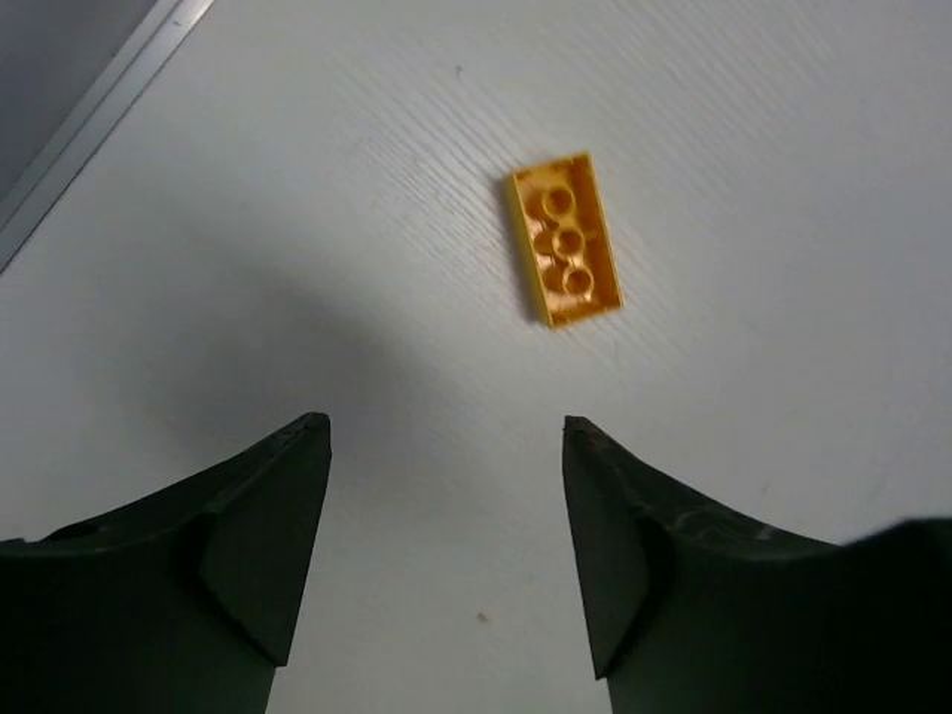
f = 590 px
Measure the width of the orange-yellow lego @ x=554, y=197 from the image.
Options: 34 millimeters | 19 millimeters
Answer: 34 millimeters
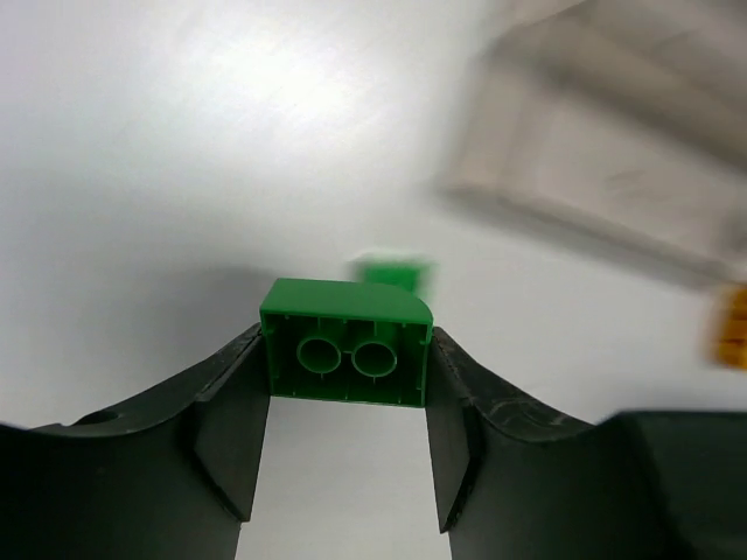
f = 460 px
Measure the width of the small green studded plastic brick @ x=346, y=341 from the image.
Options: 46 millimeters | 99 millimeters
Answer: 46 millimeters
